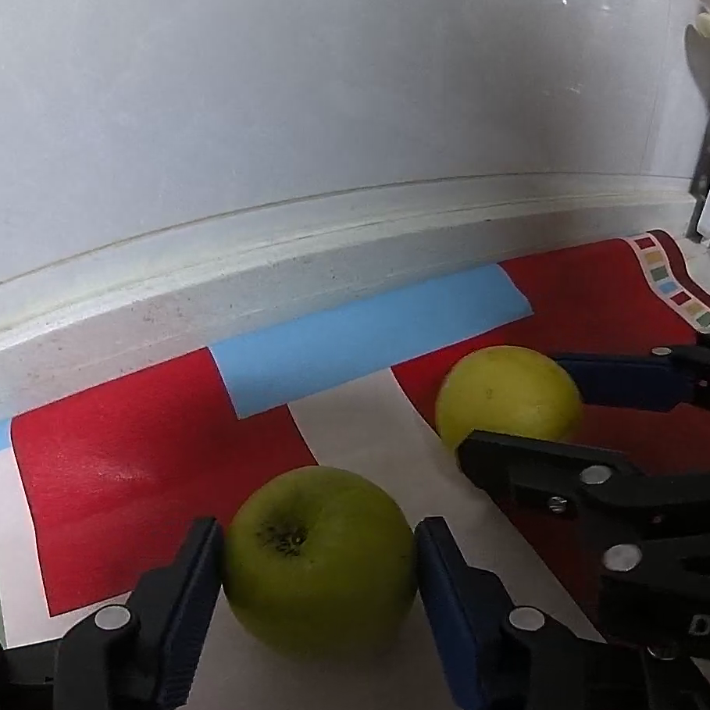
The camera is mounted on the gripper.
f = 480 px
1. If you traced a finger across the picture starting from its right side, would it hit the green apple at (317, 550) after the yellow-green fruit at (517, 391)?
yes
2. Compared with the yellow-green fruit at (517, 391), does the green apple have more room between it and the photo's bottom edge?
no
3. Viewed from the camera, which direction does the green apple move if it trades places with the yellow-green fruit at (517, 391): left or right?
right
